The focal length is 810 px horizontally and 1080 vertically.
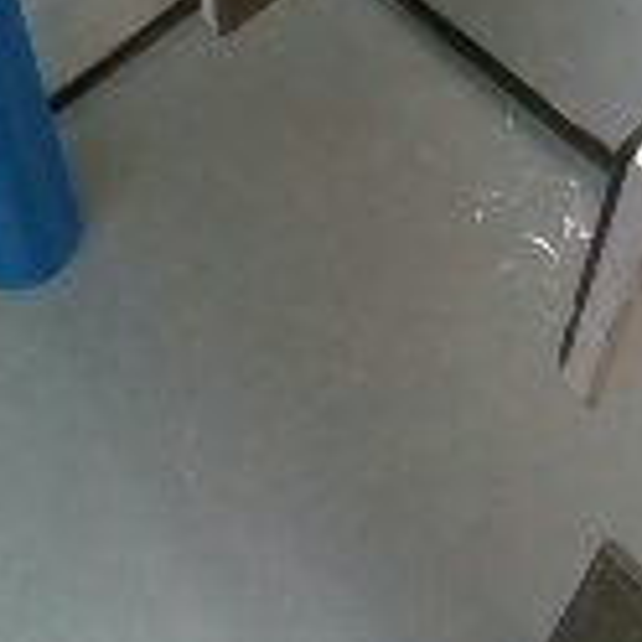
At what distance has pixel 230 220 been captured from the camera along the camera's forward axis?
0.311 meters

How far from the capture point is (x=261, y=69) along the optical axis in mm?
350

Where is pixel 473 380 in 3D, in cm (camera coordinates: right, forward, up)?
(5.2, 27.5, -1.5)

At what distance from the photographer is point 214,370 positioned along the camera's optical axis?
0.279 m

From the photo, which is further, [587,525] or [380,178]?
[380,178]

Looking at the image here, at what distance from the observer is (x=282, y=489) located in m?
0.258

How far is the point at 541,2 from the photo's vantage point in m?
0.326

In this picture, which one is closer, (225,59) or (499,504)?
(499,504)

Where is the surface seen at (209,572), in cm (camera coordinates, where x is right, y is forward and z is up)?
(-3.3, 24.6, -5.7)

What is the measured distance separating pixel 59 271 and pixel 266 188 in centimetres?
8.1

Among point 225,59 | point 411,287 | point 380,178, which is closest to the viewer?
point 411,287

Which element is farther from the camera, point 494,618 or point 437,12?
point 437,12

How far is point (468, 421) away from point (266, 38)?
0.167 m

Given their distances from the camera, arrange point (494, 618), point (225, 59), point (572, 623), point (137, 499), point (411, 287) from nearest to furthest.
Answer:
point (572, 623) → point (494, 618) → point (137, 499) → point (411, 287) → point (225, 59)

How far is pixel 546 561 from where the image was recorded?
244 mm

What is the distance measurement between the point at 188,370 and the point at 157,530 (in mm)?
45

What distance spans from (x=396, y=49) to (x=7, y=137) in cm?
16.9

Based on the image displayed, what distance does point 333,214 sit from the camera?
311 mm

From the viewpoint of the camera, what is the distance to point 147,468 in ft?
0.863

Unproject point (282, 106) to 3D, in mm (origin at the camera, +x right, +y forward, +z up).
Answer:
(-16, 340, 67)

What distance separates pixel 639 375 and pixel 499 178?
3.18 inches

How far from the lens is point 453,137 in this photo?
0.329 metres
